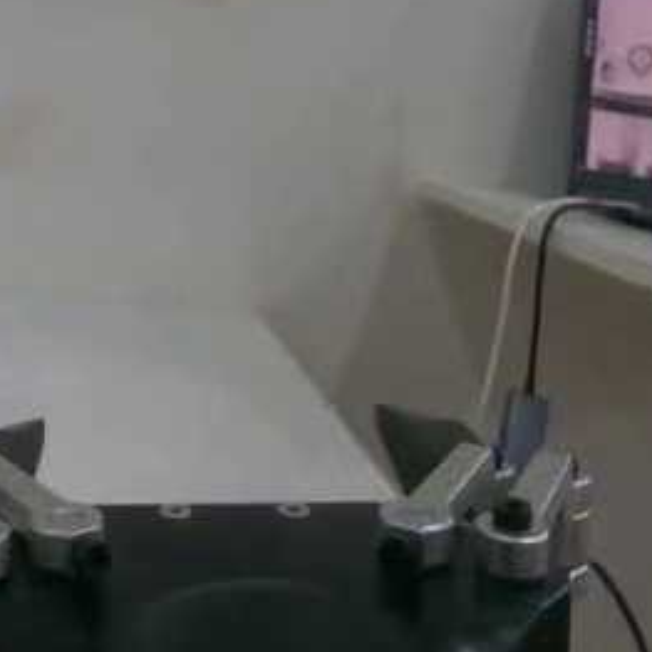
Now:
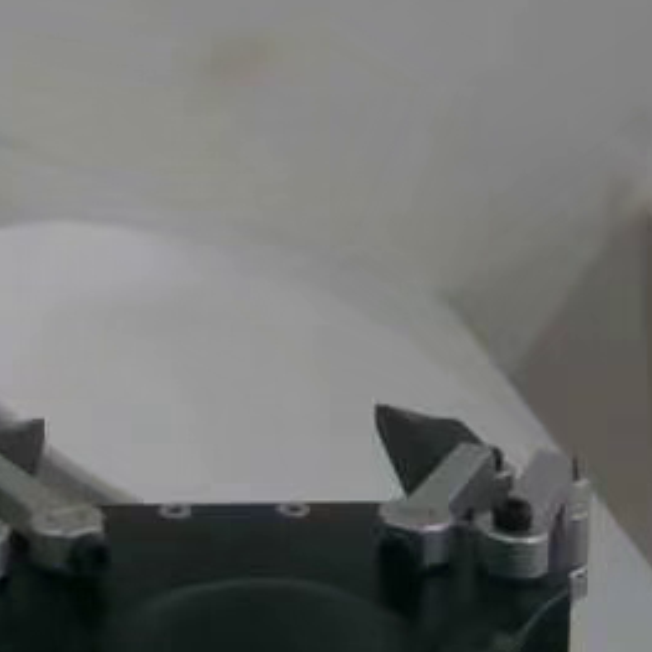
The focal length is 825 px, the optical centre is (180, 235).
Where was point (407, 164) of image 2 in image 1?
[193, 199]
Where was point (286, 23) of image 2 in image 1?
[44, 91]
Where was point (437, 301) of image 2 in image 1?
[252, 320]
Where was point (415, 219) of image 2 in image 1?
[213, 248]
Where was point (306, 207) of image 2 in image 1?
[107, 260]
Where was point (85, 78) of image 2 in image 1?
out of view
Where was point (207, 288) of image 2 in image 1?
out of view
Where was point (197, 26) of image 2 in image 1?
out of view
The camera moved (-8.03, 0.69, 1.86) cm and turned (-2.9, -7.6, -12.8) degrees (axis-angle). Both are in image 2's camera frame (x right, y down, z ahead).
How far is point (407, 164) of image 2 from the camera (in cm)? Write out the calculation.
Same point in image 1: (193, 199)
Lens distortion: small
Corrected for the turn = (193, 199) rotated by (2.9, 7.6, 12.8) degrees = (315, 173)
Disparity in x = 315 − 407 = -92 px
Pixels from centre = 315 − 180 = 135 px
Depth = (focal length × move right − pixels from centre × move ahead) ÷ disparity = (825 × (-8.03) − 135 × 1.86) ÷ (-92) = (-6624.75 − 251.1) ÷ (-92) = -6875.85 ÷ (-92) = 74.7 cm
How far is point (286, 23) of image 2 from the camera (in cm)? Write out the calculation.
Same point in image 1: (44, 91)
Lens distortion: small
Corrected for the turn = (44, 91) rotated by (2.9, 7.6, 12.8) degrees = (193, 35)
Disparity in x = 193 − 286 = -93 px
Pixels from centre = 193 − 180 = 13 px
Depth = (focal length × move right − pixels from centre × move ahead) ÷ disparity = (825 × (-8.03) − 13 × 1.86) ÷ (-93) = (-6624.75 − 24.18) ÷ (-93) = -6648.93 ÷ (-93) = 71.5 cm
